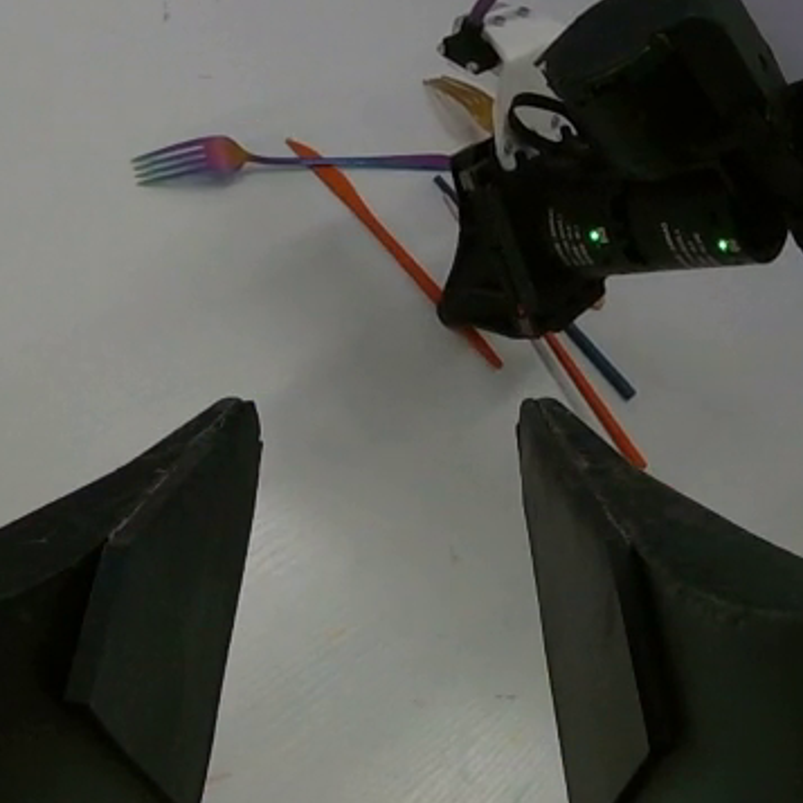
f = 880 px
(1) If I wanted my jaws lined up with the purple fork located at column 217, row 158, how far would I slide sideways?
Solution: 4.1 inches left
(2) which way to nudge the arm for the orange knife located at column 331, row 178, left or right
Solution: Left
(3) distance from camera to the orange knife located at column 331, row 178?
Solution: 20.9 inches
